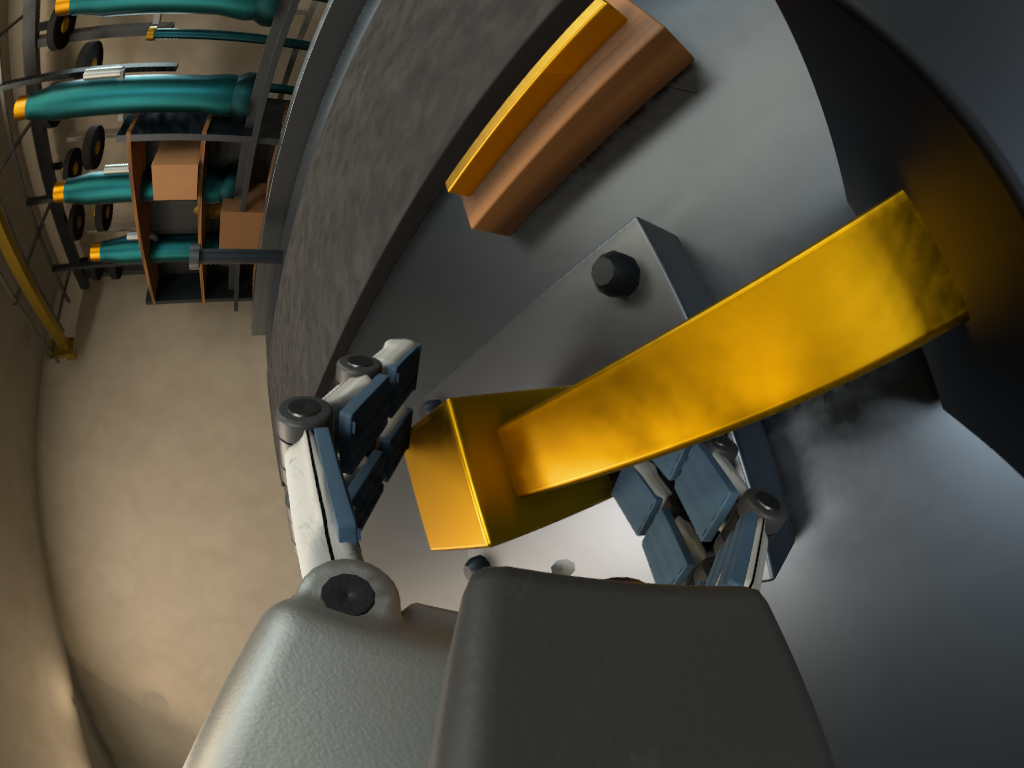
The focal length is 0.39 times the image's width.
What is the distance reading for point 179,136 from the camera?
136.8 cm

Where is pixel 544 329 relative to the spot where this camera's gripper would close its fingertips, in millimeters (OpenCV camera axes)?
(10, -48, 55)

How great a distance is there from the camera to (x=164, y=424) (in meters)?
2.948

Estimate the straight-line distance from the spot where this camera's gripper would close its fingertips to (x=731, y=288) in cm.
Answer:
11.5

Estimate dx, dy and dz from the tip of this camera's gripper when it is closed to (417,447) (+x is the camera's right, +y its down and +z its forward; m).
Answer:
(-0.046, 0.006, 0.010)

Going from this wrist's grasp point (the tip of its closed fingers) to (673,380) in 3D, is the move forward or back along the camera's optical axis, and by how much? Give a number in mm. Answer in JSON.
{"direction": "back", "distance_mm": 59}

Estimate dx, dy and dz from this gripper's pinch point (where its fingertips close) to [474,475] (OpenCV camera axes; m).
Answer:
(-0.020, 0.010, -0.018)

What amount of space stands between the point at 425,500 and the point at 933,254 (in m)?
0.177

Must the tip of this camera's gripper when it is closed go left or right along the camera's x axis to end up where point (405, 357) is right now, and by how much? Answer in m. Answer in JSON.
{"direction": "left", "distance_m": 0.043}

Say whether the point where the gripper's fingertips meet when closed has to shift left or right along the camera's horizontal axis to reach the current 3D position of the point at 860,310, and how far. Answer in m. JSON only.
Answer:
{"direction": "right", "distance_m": 0.059}

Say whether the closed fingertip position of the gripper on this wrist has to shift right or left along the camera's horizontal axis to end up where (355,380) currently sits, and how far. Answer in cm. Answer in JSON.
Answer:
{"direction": "left", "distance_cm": 5.2}

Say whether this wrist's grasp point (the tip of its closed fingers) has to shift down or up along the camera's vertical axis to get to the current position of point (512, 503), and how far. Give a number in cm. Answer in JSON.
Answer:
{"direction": "down", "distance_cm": 2.1}

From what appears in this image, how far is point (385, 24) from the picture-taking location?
1.451 ft

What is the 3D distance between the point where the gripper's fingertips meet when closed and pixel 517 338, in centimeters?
8.5

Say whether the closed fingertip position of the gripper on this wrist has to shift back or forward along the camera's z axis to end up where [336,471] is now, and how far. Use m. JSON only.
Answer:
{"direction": "back", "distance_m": 0.077}

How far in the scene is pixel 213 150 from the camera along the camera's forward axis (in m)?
1.806

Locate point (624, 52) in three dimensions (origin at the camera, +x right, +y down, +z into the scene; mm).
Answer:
(57, -169, 147)

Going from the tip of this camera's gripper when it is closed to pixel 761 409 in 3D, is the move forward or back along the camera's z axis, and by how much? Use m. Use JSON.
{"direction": "back", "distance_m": 0.076}

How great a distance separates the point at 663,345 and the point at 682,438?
23mm

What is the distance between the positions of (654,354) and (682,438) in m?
0.021
